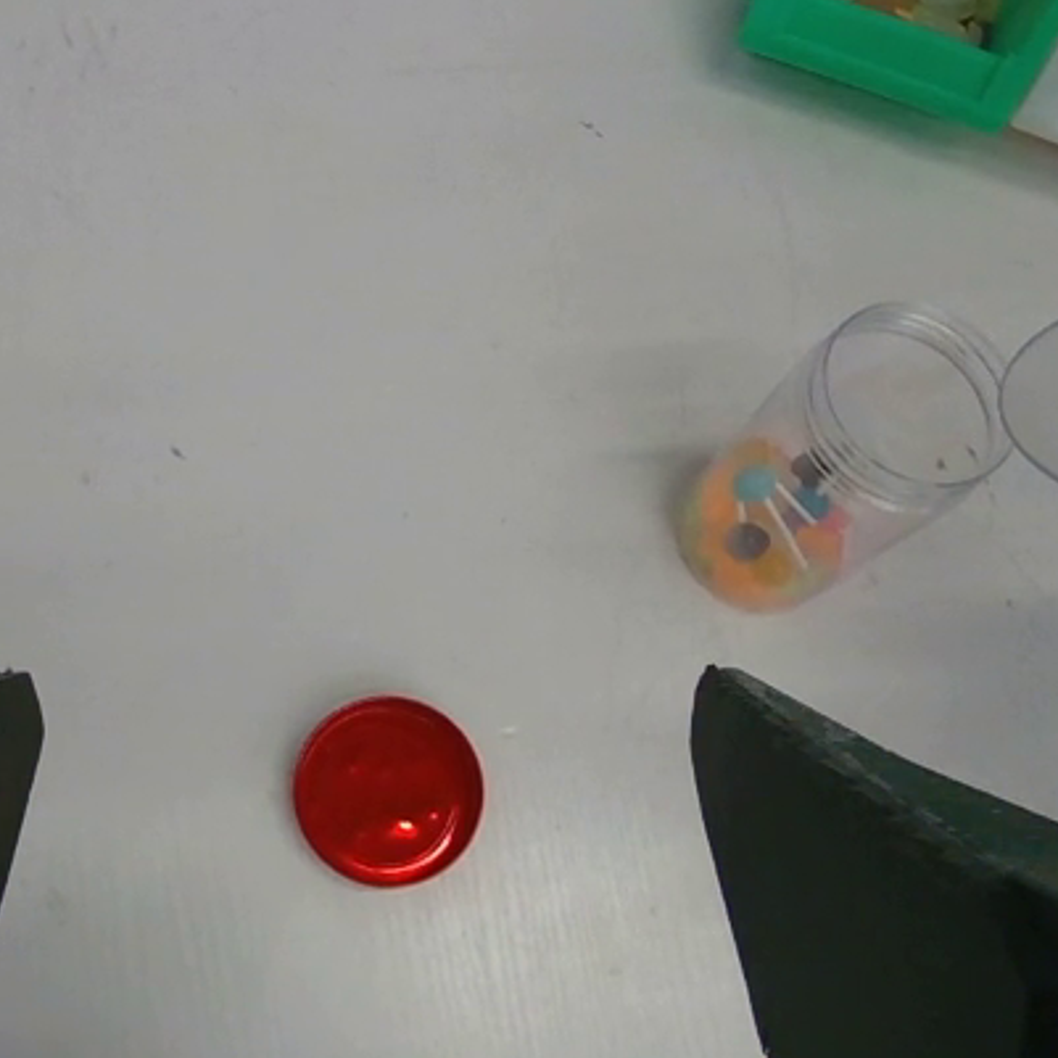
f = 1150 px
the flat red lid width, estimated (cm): 6.7
